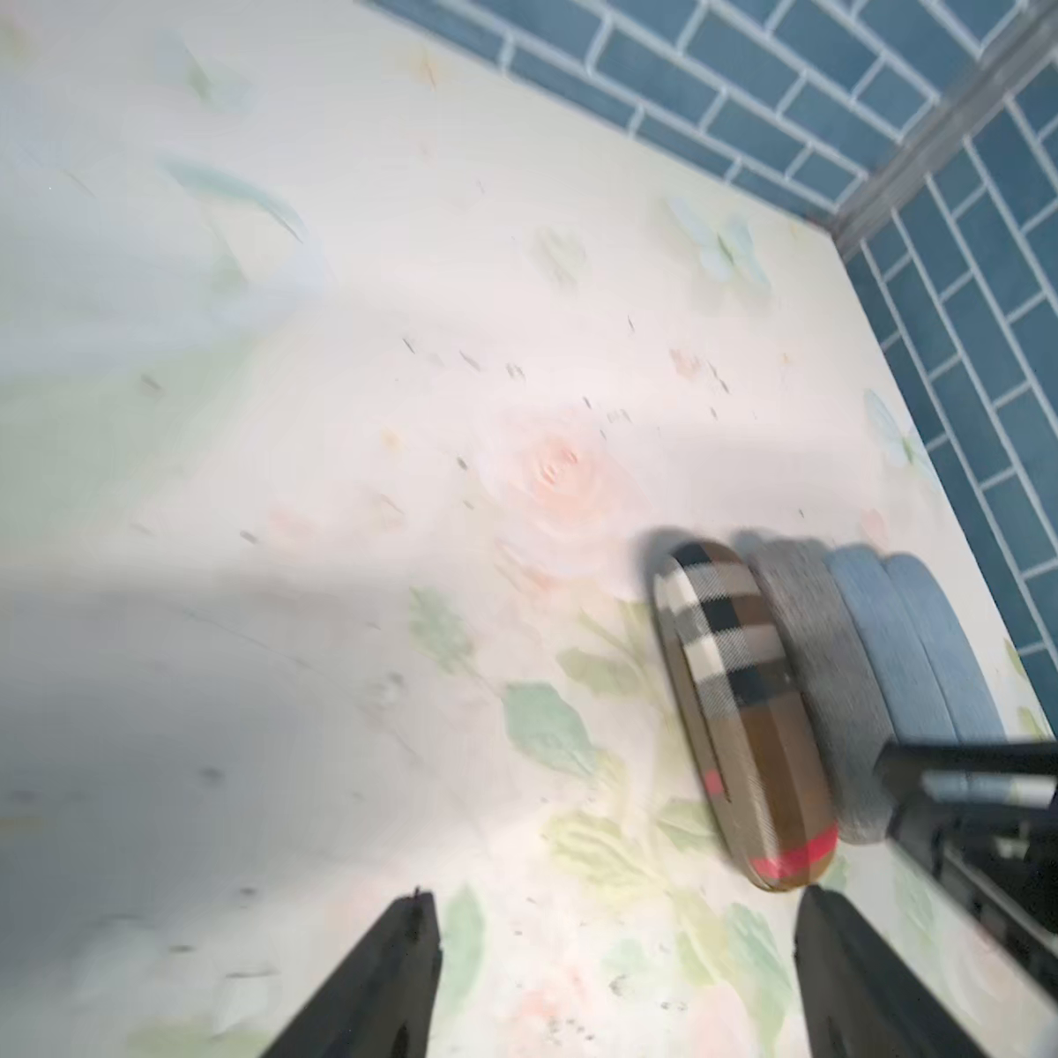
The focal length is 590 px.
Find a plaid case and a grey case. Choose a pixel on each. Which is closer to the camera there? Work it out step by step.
Plaid case: at (740, 705), depth ≈ 26.7 cm
Grey case: at (814, 659), depth ≈ 31.0 cm
Compare the depths: 26.7 < 31.0
Closer to the camera: plaid case
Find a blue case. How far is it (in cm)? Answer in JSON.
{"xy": [905, 641], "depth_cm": 36.2}
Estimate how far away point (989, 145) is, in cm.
57.7
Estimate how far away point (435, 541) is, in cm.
25.5
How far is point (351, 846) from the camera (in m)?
0.199
